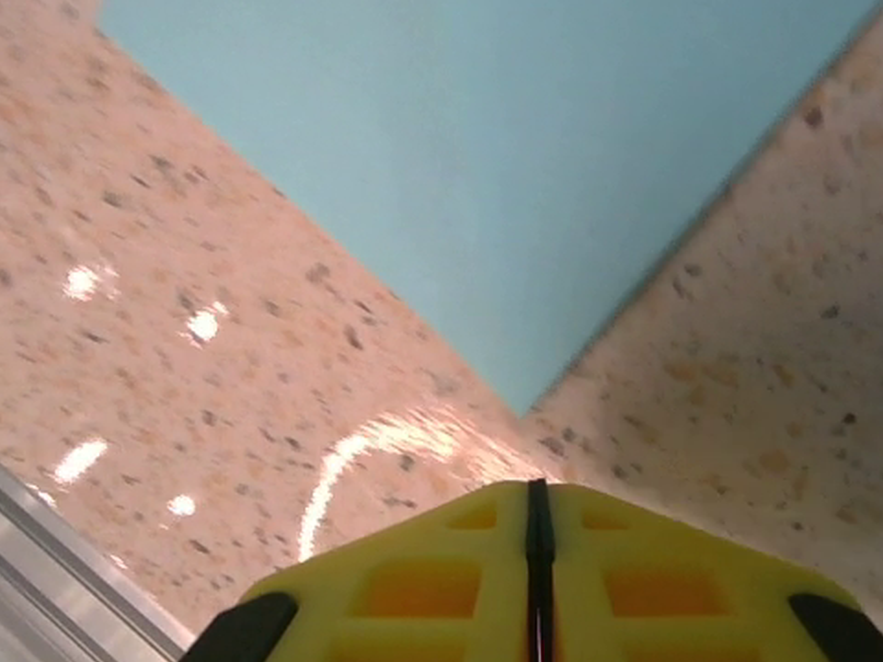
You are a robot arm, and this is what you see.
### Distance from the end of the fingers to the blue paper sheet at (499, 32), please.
Straight-line range from the fingertips to the blue paper sheet at (499, 32): 6.2 centimeters.

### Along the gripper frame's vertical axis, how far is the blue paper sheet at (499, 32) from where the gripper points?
The gripper's vertical error to the blue paper sheet at (499, 32), expressed in its own frame, is 5.7 centimeters up.

